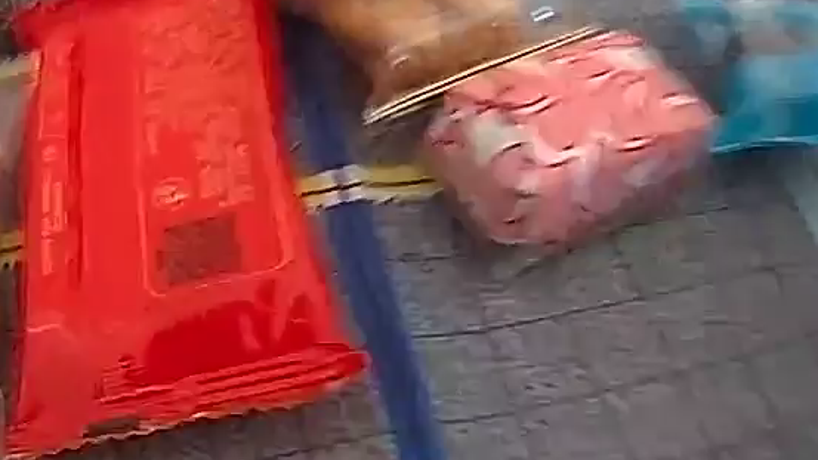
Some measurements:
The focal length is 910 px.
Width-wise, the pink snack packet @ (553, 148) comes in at 3.7 cm.
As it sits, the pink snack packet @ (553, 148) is 2.5 cm tall.
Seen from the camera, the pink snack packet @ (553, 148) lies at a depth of 16.0 cm.
